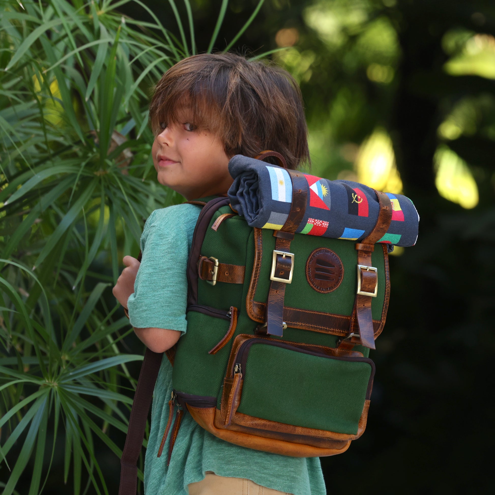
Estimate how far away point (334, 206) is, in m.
4.51
